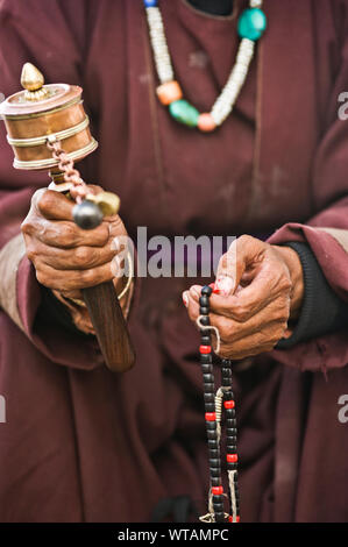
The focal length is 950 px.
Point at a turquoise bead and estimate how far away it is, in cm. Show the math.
Location: (251, 23)
Edge pixels: (247, 37), (257, 8)
Apparent span = √((257 − 247)² + (37 − 8)²) = 31 px
Actual span ≈ 2.9 cm
Depth = focal length × actual span ÷ apparent span = 950 × 2.9 ÷ 31 = 88.9 cm
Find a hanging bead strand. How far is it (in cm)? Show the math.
Location: (211, 410)
Edge pixels: (204, 289), (218, 521)
Apparent span = √((218 − 204)² + (521 − 289)²) = 232 px
Actual span ≈ 17.8 cm
Depth = focal length × actual span ÷ apparent span = 950 × 17.8 ÷ 232 = 72.9 cm
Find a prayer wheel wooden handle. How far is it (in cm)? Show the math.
Location: (109, 326)
Edge pixels: (97, 285), (125, 371)
Apparent span = √((125 − 97)² + (371 − 285)²) = 90 px
Actual span ≈ 7.0 cm
Depth = focal length × actual span ÷ apparent span = 950 × 7.0 ÷ 90 = 73.9 cm
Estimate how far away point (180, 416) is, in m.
0.961
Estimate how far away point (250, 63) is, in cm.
91.7
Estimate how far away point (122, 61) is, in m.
0.906
